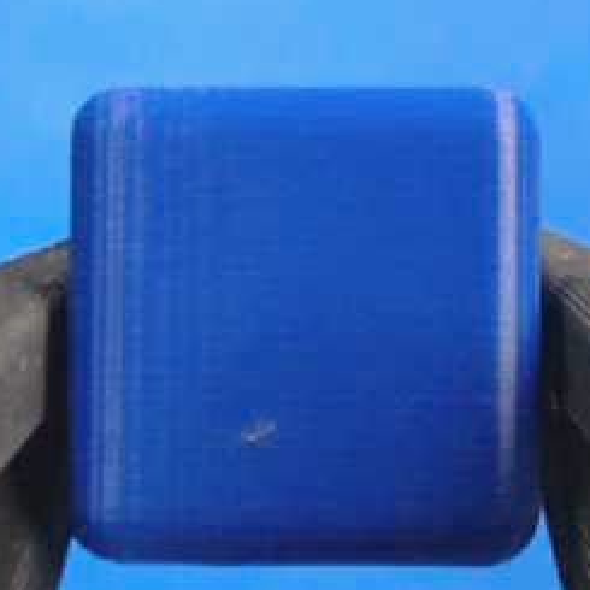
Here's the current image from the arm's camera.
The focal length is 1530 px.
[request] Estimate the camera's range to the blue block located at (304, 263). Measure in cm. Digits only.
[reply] 13.9
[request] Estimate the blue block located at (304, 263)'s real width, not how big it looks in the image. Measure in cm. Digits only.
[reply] 4.2
